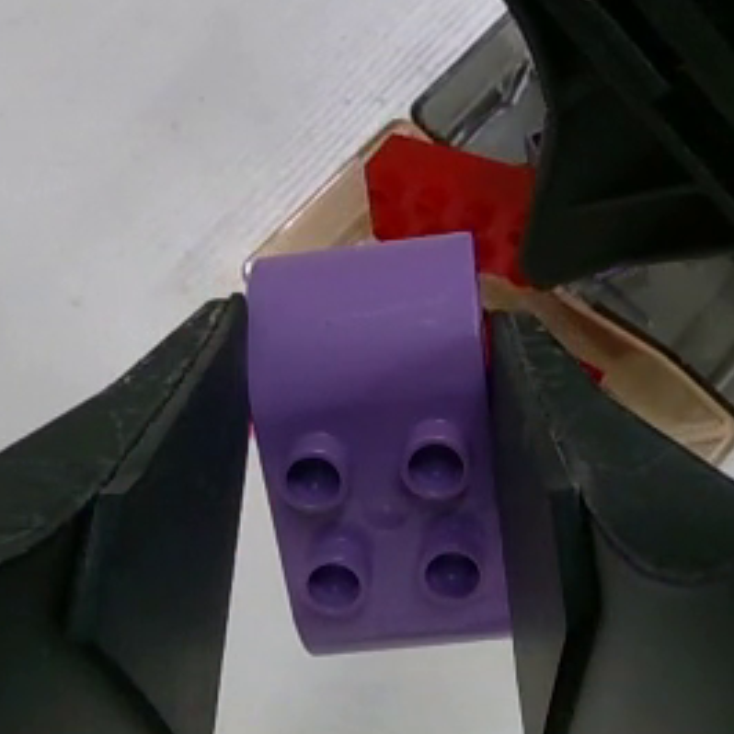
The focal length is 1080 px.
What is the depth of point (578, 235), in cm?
29.9
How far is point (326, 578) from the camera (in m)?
0.153
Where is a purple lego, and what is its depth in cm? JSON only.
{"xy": [368, 376], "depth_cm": 14.5}
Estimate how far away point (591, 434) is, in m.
0.096
